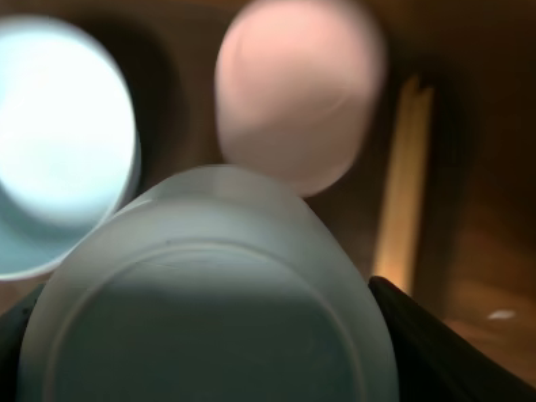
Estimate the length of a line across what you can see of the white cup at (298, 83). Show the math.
True size ~ 5.8 cm
Endpoints: (219, 50), (372, 115)
Size in pixels = sqrt((372 - 219)**2 + (115 - 50)**2) = 166 px
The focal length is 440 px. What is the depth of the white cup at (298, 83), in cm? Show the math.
Distance from the camera = focal length * true size / size in pixels = 440 * 5.8 / 166 = 15.4 cm
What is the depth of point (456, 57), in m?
0.23
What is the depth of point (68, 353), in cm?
7.0
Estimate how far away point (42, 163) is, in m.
0.25
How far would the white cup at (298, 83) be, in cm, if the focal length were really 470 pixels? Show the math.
Distance from the camera = focal length * true size / size in pixels = 470 * 5.8 / 166 = 16.4 cm
